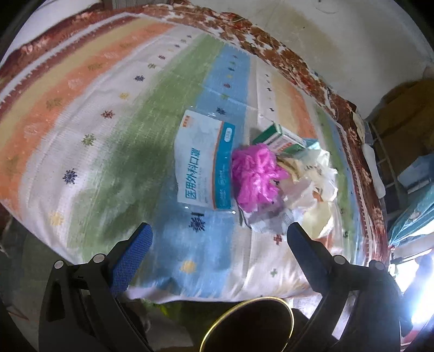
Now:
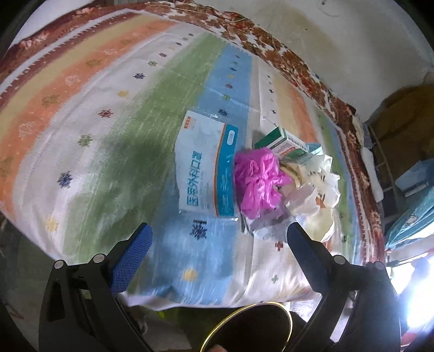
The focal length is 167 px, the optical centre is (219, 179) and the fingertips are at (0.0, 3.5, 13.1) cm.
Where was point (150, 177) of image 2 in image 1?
[150, 174]
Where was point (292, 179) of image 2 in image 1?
[288, 174]
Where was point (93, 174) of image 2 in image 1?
[96, 171]
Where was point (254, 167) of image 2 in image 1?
[249, 162]
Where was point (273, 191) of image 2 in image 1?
[269, 185]
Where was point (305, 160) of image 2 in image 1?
[302, 155]
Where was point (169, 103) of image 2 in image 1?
[168, 103]
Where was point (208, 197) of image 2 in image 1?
[206, 191]
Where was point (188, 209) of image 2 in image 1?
[186, 202]
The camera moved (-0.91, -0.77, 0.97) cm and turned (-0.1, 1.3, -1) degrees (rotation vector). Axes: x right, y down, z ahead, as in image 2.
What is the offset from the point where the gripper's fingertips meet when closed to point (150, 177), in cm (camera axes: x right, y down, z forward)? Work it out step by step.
Same point in image 1: (150, 174)
Lens distortion: small
With the camera's turn undone = (150, 174) rotated by (0.1, -1.3, 1) degrees = (146, 172)
Parallax in y = 172 - 177 = -5 px, too small to triangulate
Estimated depth: about 20.7 cm
Right of the camera: about -9.1 cm
Down from the camera: about -0.3 cm
Offset = (right, down, depth) - fingertips = (-9.1, -0.3, 20.7) - (0.0, 3.5, 13.1) = (-9.1, -3.8, 7.6) cm
Is that point where the fingertips would close? no
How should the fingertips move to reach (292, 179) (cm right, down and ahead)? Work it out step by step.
Same point in image 1: (288, 174)
Lens distortion: small
With the camera's turn undone = (288, 174) rotated by (0.1, -1.3, 1) degrees = (284, 175)
Parallax in x = 284 - 292 = -8 px, too small to triangulate
Estimated depth: about 26.8 cm
Right of the camera: about 12.5 cm
Down from the camera: about 0.1 cm
Offset = (right, down, depth) - fingertips = (12.5, 0.1, 26.8) - (0.0, 3.5, 13.1) = (12.5, -3.4, 13.7) cm
Is that point where the fingertips would close? no
